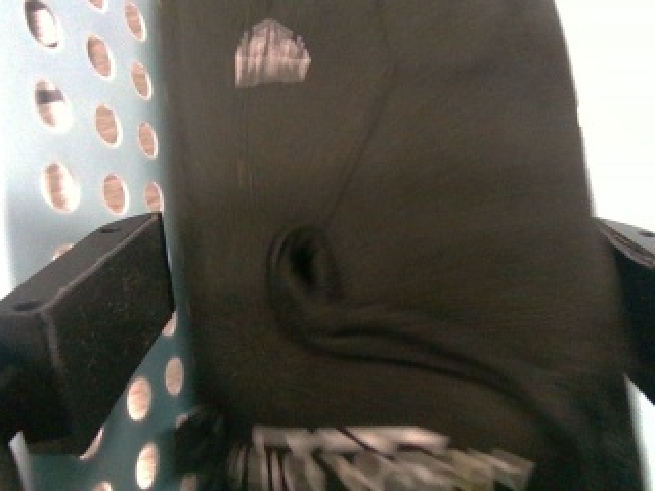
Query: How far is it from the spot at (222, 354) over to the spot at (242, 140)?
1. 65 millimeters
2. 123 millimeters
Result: 1
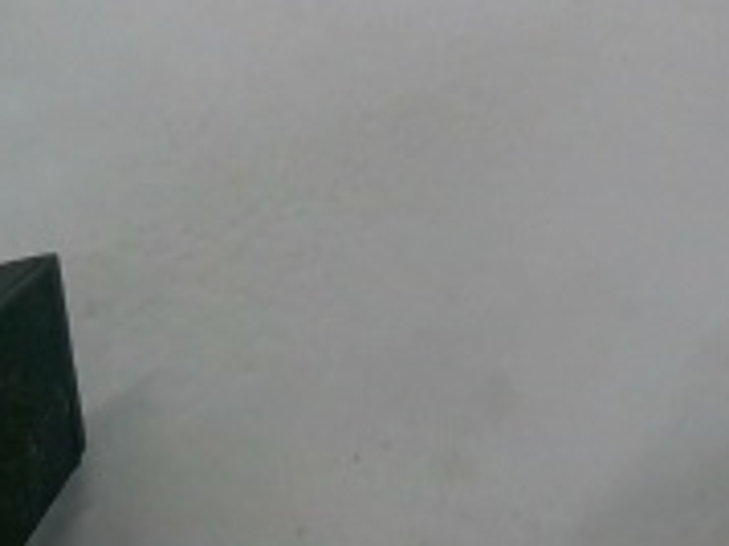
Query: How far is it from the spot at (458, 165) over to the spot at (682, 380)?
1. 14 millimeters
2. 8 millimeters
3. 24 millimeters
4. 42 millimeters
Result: 4
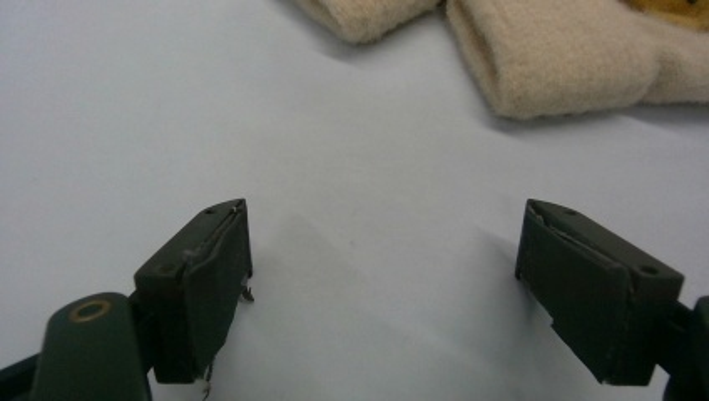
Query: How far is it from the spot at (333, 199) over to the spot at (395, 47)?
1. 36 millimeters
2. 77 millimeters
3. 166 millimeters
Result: 2
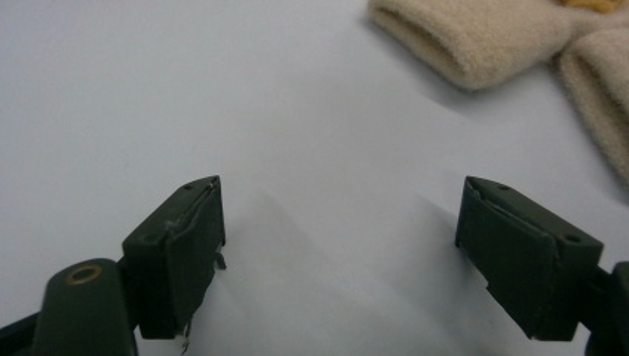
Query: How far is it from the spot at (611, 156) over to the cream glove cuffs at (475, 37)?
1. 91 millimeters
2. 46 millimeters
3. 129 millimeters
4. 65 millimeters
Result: 4
